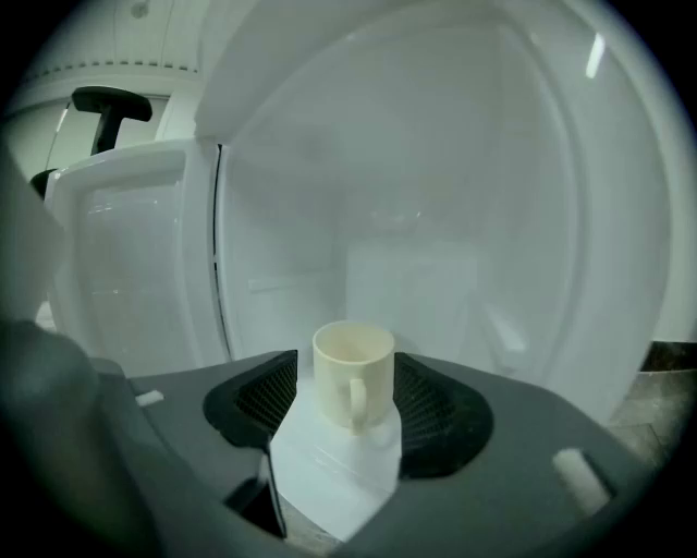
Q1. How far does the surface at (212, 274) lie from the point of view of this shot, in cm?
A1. 14.7 centimeters

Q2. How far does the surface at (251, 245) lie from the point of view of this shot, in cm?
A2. 16.3 centimeters

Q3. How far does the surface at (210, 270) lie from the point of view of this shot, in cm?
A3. 14.6 centimeters

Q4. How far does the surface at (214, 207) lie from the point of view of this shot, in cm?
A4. 13.8 centimeters

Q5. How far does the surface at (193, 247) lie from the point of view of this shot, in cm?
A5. 13.4 centimeters

